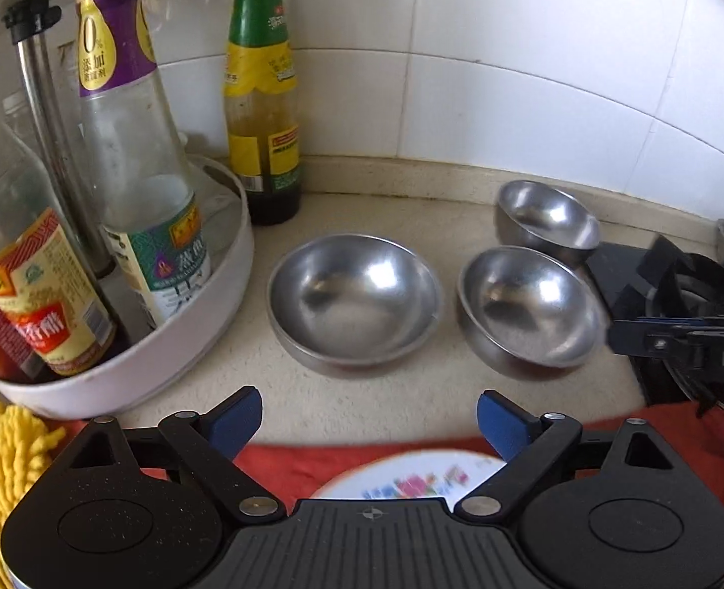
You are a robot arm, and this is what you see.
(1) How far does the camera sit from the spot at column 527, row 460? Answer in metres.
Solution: 0.074 metres
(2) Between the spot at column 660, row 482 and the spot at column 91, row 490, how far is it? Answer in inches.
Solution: 4.5 inches
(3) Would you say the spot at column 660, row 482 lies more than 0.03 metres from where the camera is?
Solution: yes
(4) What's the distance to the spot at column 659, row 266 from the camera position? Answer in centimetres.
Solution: 30.7 centimetres
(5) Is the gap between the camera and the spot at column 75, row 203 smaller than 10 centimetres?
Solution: no
